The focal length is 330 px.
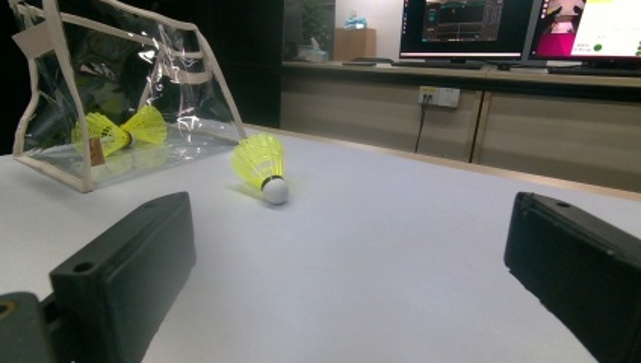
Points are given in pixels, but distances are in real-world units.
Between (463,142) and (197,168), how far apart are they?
1288 millimetres

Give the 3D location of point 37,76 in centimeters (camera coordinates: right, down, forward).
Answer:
(-37.5, -14.1, 43.3)

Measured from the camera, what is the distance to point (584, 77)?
1151mm

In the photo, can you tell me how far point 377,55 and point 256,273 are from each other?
203.4 cm

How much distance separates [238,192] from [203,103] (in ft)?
0.71

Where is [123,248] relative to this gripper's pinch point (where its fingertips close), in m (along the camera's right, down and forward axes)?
(-0.045, 0.004, -0.052)

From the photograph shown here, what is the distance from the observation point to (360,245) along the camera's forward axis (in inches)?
10.92

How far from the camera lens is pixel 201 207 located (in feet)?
1.11

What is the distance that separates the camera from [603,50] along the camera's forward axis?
1303mm

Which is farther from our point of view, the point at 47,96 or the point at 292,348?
the point at 47,96

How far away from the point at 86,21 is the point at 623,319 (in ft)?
1.75

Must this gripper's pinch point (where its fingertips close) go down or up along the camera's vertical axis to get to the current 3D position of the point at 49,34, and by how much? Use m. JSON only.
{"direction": "up", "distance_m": 0.160}

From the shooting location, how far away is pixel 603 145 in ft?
3.91

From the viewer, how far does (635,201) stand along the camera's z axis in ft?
1.19

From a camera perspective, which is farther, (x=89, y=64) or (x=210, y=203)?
(x=89, y=64)

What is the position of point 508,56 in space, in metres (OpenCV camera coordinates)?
(0.847, -0.561, 1.456)

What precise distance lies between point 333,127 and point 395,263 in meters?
1.53

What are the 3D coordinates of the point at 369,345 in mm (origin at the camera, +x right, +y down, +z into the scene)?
(29, 92, 185)

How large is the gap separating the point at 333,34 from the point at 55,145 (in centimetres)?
194.1

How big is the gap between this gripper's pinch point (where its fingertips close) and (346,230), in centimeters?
19.3

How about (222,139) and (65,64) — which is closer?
(65,64)

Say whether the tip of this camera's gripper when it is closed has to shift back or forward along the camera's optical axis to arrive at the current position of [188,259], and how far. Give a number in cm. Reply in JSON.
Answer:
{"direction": "back", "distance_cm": 2.9}

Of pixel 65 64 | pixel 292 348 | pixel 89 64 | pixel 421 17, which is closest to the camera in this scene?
pixel 292 348

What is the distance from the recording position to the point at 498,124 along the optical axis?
1351 millimetres

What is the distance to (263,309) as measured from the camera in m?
0.21

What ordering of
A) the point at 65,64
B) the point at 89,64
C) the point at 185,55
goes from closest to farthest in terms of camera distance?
the point at 65,64, the point at 89,64, the point at 185,55

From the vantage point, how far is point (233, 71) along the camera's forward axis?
141.6 cm
